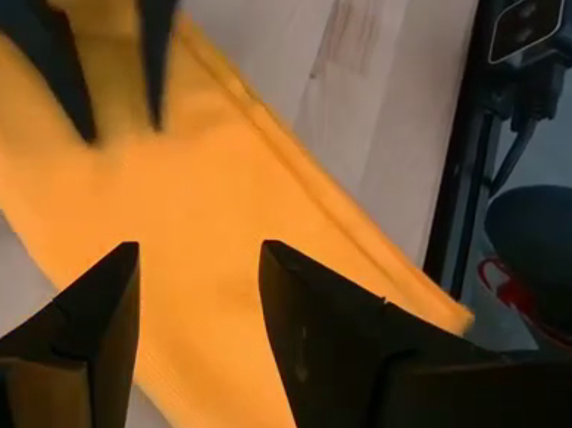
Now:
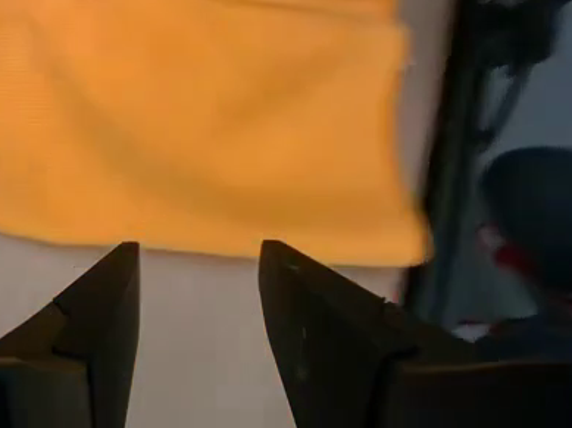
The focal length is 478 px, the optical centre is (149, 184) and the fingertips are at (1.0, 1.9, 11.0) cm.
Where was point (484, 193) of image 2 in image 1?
[486, 229]
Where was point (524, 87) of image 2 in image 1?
[528, 141]
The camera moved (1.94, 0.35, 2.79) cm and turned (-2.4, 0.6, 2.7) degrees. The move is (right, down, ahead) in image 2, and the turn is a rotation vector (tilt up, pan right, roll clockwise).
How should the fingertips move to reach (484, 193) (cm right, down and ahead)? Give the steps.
Match in image 1: (486, 229)
Lens distortion: small
Without the rotation = (486, 229) rotated by (2.4, -0.6, -2.7) degrees = (479, 193)
Shift in x = 479 - 484 = -5 px, too small to triangulate
Estimated depth ≈ 24.5 cm
Right of the camera ≈ 17.4 cm
Down from the camera ≈ 0.4 cm
From the fingertips = (right, down, depth) - fingertips = (17.4, 0.4, 24.5) - (1.0, 1.9, 11.0) = (16.4, -1.5, 13.5) cm
Between the fingers? no
